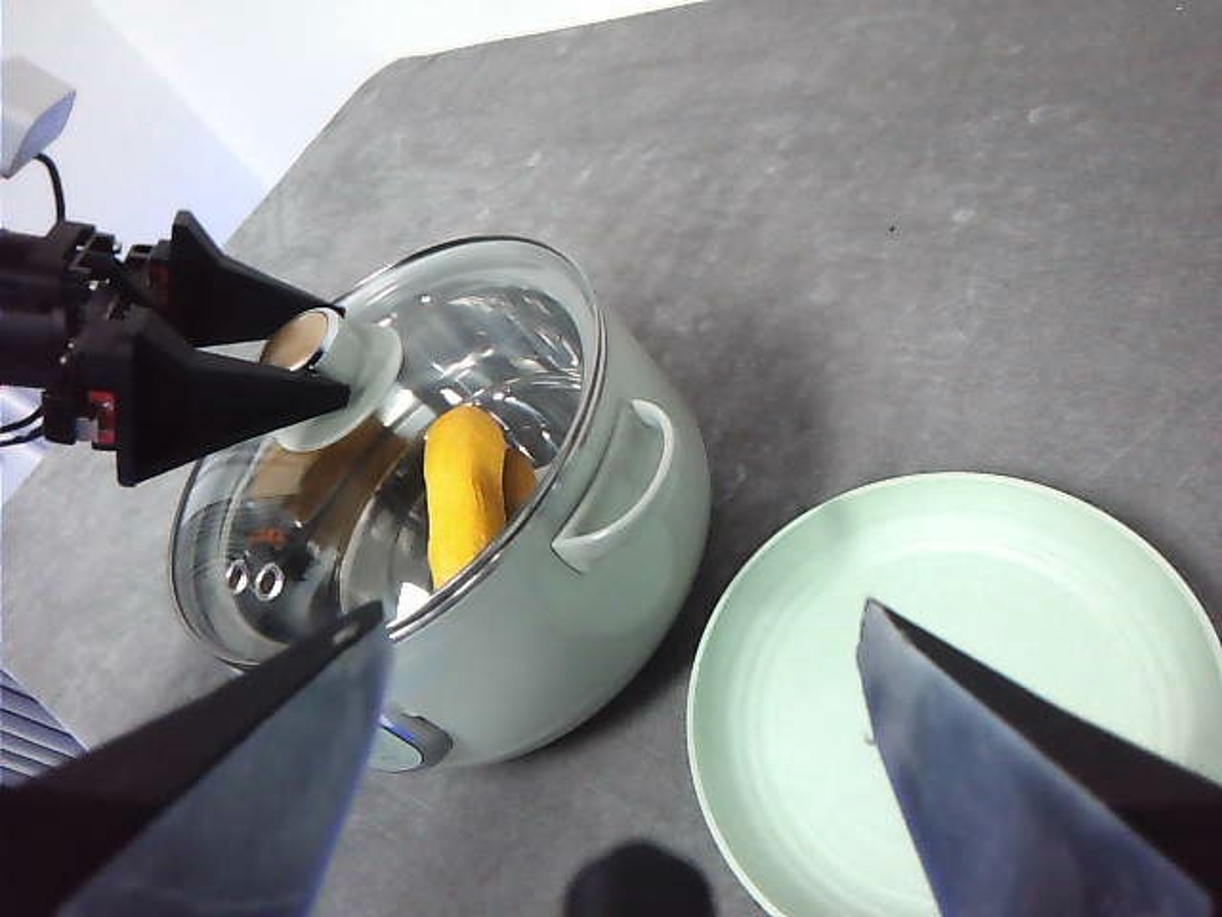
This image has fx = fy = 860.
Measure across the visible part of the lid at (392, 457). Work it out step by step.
Physical size ≈ 23.7 cm
Edge pixels: (222, 656), (563, 260)
Size in pixels = √((563 - 222)² + (656 - 260)²) = 523 px
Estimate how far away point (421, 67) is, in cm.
105.2
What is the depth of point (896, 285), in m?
0.491
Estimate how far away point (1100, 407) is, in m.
0.392
